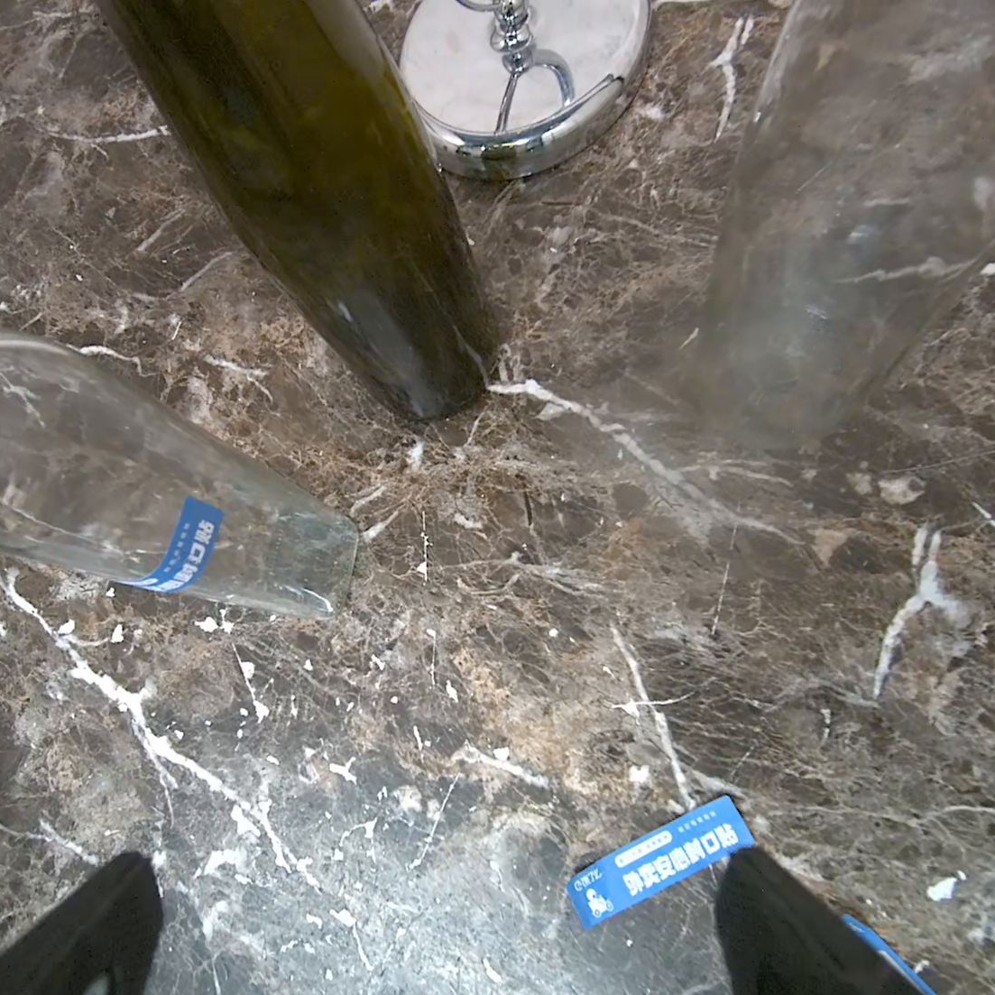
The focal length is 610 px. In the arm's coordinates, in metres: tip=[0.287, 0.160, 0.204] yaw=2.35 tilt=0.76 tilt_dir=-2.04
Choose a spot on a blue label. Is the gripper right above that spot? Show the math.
Blue label: pixel (685, 847)
Going straight down, the gripper lands at: (563, 767)
Error right in the image ≈ 0.050 m
Error up in the image ≈ -0.029 m
Image right, in the arm's axes = (cos(yaw), sin(yaw)) = (cos(2.35), sin(2.35)) = (-0.703, 0.711)
Image up, in the arm's axes = (-sin(yaw), cos(yaw)) = (-0.711, -0.703)
Move = error right · image right + error up · image up = 0.050 · (-0.703, 0.711) + (-0.029) · (-0.711, -0.703) = (-0.015, 0.056) m
Goal = tip + move = (0.287, 0.160) + (-0.015, 0.056) = (0.272, 0.216) m
Distance to move = √((-0.015)² + 0.056²) = 0.058 m
Lined up (within 0.02 m)? 0.058 ≥ 0.02, so no
